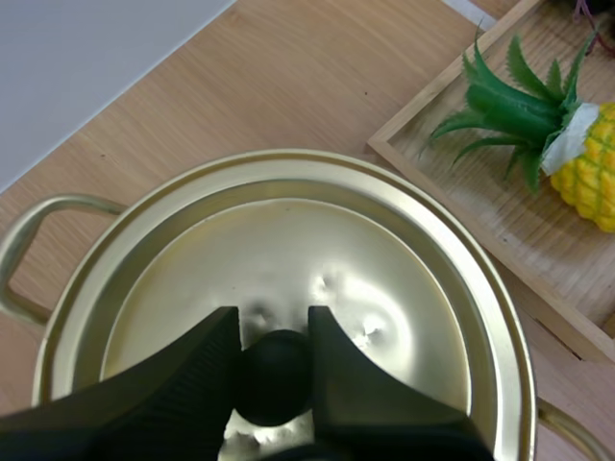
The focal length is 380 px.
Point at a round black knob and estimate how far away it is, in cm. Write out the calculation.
Location: (272, 372)
Endpoints: (271, 332), (271, 425)
Apparent size = 425 - 332 = 93 px
Actual size ≈ 2.7 cm
Depth = focal length × actual size / apparent size = 380 × 2.7 / 93 = 11.0 cm
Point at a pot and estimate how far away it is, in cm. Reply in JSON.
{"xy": [267, 232], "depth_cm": 14.5}
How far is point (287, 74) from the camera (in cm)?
24.7
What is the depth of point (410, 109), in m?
0.209
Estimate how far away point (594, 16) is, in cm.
23.3
